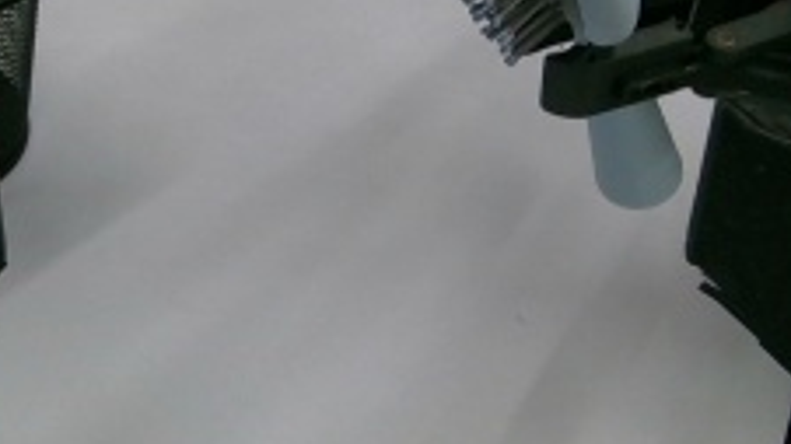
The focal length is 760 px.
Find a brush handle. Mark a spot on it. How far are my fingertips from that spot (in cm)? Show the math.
Where the fingertips would meet: at (361, 172), depth ≈ 11.4 cm
Brush handle: at (635, 155), depth ≈ 25.3 cm
Ahead = object depth − fingertip depth = 25.3 − 11.4 = 13.9 cm
Right of the fingertips ≈ 10.3 cm
Down from the fingertips ≈ 0.4 cm
Total distance = √(ahead² + right² + down²) = √(13.9² + 10.3² + 0.4²) = 17.3 cm
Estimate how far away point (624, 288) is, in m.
0.371
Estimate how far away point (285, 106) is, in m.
0.383
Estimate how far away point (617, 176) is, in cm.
26.1
